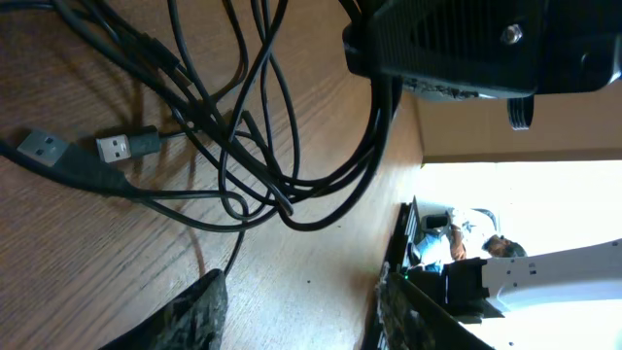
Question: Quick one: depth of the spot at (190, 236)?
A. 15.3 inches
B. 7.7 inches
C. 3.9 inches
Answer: B

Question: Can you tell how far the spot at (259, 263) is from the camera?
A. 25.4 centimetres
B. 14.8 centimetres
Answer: A

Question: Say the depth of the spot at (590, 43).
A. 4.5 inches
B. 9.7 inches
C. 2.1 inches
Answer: A

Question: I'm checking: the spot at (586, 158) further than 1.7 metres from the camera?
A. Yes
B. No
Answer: B

